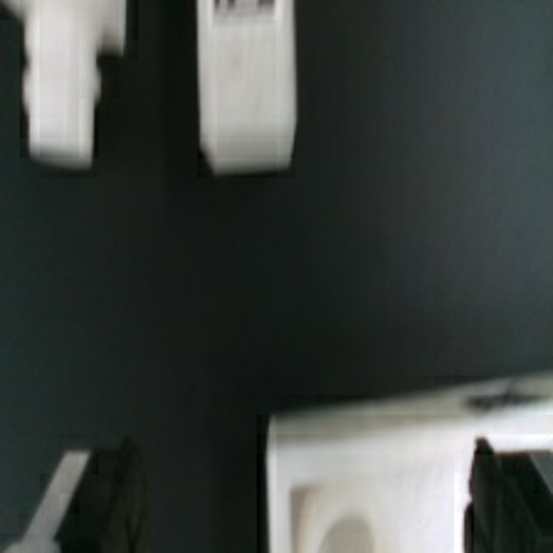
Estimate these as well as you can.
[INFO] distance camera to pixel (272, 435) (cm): 15.2
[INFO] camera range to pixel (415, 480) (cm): 15.1
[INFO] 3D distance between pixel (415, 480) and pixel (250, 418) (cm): 6.5
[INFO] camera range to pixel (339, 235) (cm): 15.3
